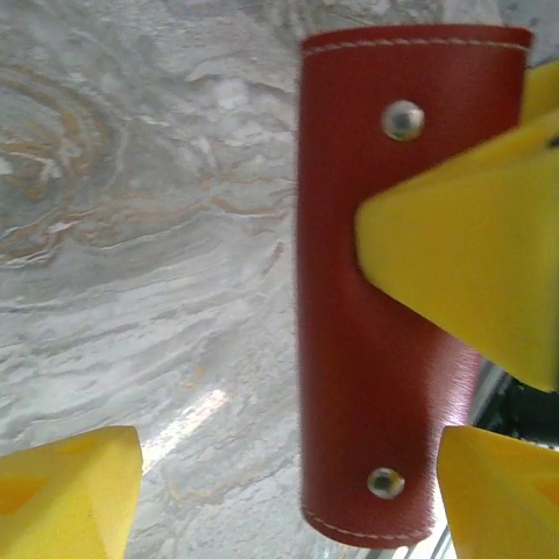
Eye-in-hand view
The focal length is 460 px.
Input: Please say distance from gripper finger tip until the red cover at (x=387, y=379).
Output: 25 mm.
